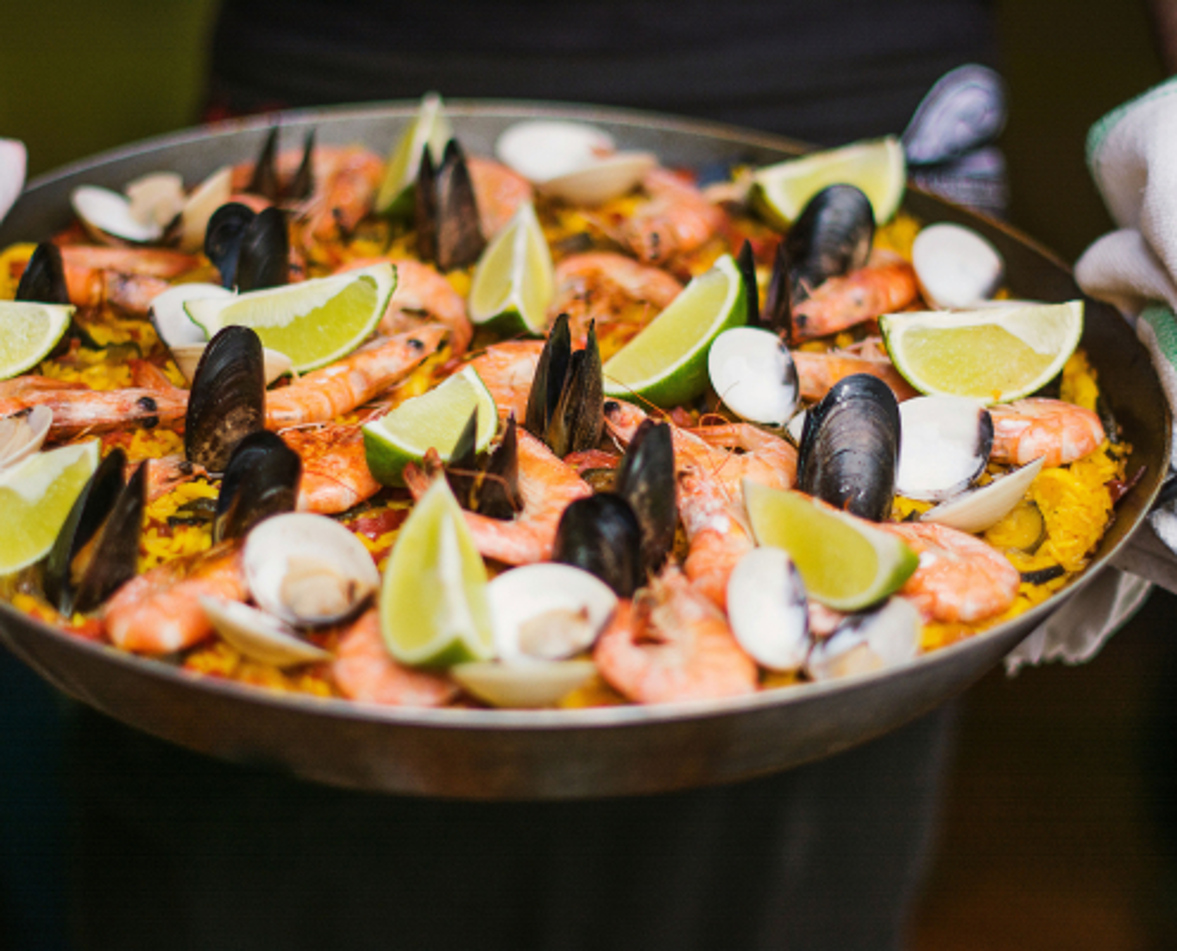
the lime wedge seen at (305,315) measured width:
29 millimeters.
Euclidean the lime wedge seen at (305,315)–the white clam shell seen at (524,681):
185 millimeters.
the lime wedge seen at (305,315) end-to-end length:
62 millimeters.
